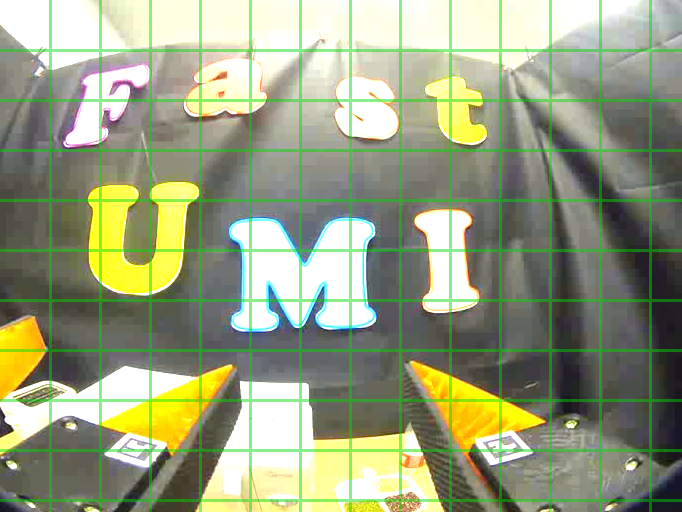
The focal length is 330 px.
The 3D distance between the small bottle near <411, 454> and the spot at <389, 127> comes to 92.0 centimeters.
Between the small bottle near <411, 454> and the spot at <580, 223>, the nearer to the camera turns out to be the small bottle near <411, 454>.
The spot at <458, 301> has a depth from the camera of 82.3 centimeters.
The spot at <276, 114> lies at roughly 76.1 centimeters from the camera.
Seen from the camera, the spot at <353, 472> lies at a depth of 54.5 centimeters.
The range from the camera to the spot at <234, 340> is 72.1 centimeters.
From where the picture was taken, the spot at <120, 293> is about 64.9 centimeters away.
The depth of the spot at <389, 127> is 82.2 centimeters.
